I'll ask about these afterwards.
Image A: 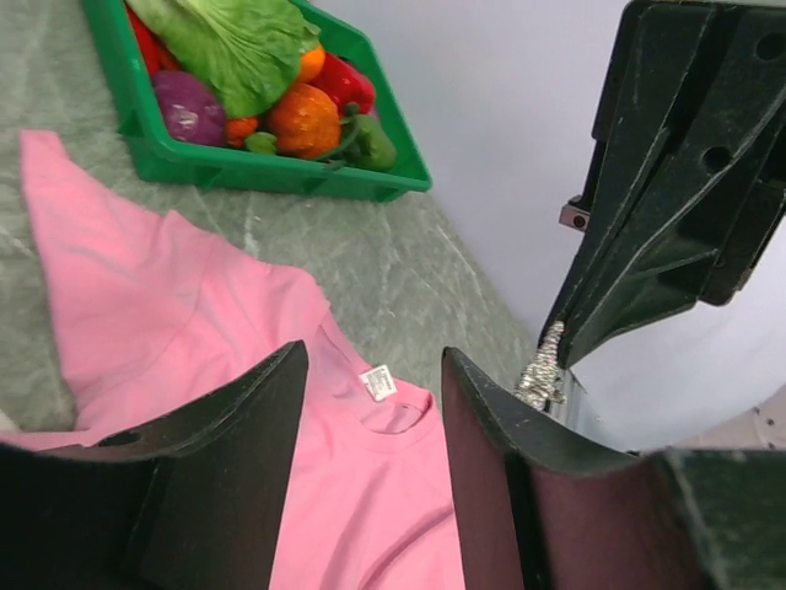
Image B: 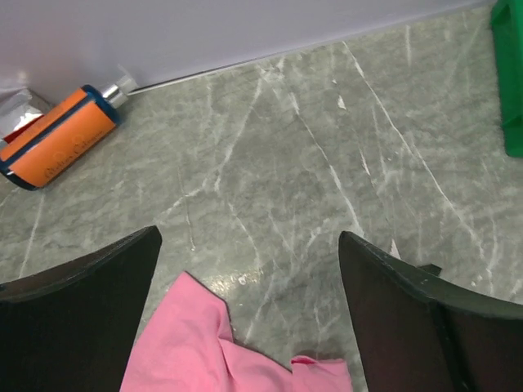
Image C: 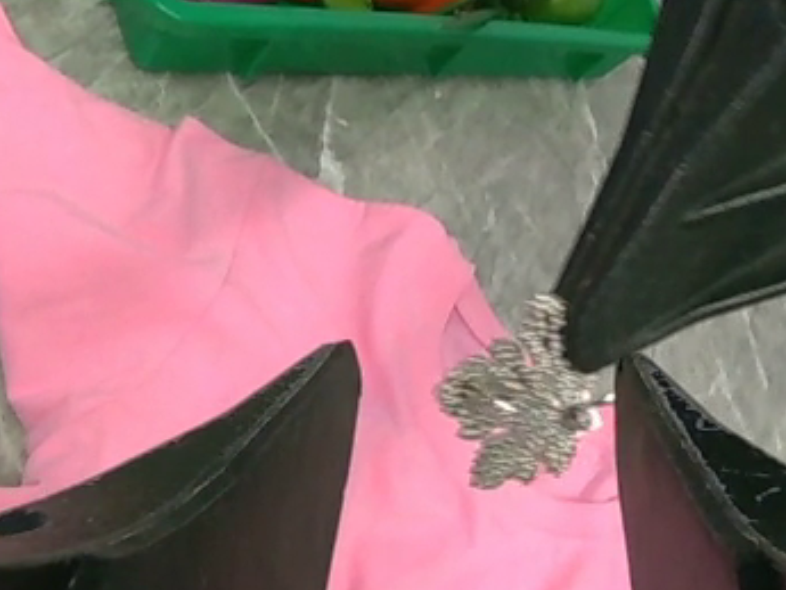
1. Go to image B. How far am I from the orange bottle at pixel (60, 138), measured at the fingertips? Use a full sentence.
The orange bottle at pixel (60, 138) is located 32.0 centimeters from the end effector's fingertips.
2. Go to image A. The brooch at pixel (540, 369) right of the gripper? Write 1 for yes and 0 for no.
1
